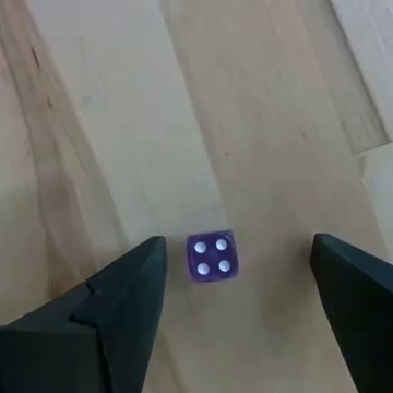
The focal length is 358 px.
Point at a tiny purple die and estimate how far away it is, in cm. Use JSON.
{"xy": [213, 257], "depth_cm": 9.7}
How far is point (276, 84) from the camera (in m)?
0.115
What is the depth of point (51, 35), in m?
0.116
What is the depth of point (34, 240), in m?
0.111
